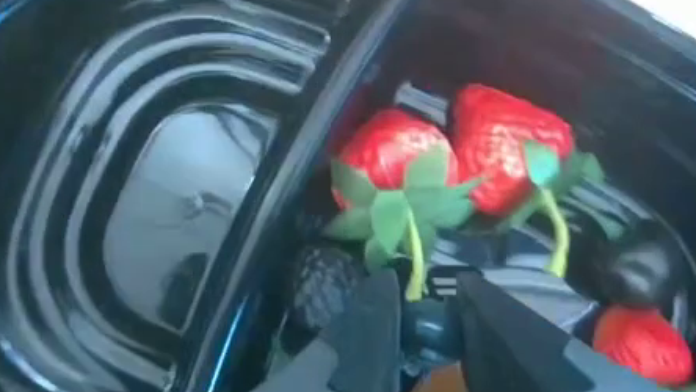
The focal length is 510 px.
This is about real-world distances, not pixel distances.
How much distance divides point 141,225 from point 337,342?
9.1 cm

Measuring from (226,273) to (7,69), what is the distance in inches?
2.86

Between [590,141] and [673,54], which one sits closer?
[673,54]

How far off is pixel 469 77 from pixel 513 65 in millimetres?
12

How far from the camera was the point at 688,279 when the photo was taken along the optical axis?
0.135 m

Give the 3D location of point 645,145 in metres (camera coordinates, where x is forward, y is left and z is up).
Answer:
(0.126, -0.076, 0.013)

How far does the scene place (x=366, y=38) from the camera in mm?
116

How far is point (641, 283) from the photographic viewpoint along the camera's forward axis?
128 millimetres

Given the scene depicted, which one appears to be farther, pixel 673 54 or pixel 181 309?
pixel 181 309

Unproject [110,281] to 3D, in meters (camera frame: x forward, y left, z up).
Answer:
(0.141, 0.064, -0.023)

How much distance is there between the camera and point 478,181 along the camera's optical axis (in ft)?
0.404

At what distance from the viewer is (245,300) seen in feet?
0.376

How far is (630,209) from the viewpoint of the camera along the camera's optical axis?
0.136m

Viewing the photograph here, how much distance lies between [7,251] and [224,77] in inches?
2.83

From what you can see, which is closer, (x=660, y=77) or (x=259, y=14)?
(x=660, y=77)

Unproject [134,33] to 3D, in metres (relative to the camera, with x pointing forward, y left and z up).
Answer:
(0.139, 0.056, 0.042)

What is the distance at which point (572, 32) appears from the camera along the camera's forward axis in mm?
112

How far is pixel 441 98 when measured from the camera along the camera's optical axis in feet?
0.452

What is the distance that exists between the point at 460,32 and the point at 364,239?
0.055m

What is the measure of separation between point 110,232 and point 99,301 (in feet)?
0.062

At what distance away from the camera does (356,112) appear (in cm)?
12.2
